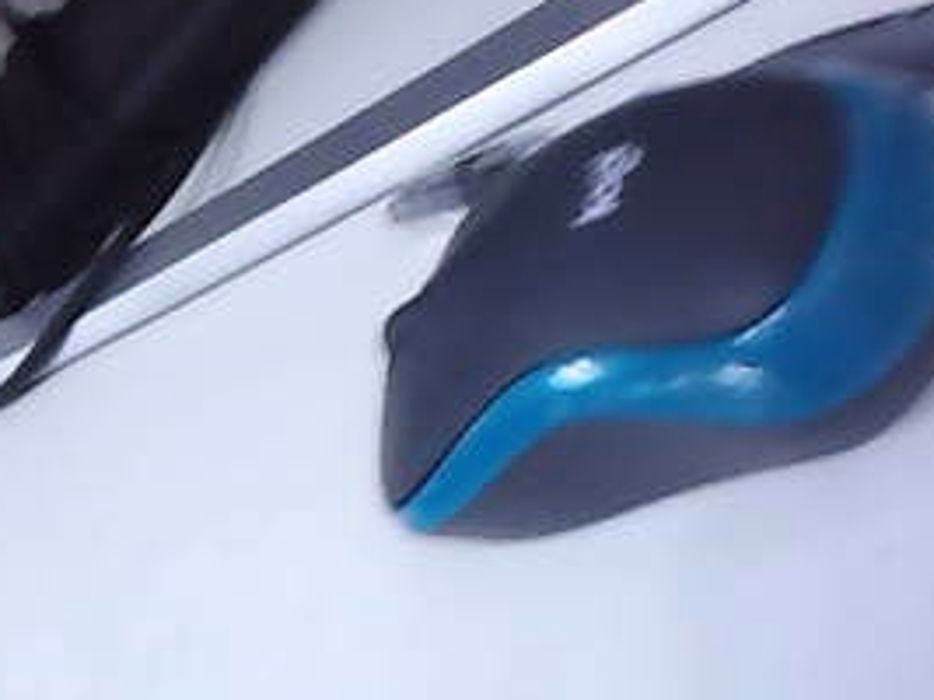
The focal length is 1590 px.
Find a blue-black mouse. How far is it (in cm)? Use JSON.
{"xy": [701, 292], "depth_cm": 19.6}
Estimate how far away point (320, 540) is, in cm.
28.5
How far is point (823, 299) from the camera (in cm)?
19.1
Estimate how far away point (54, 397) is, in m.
0.399
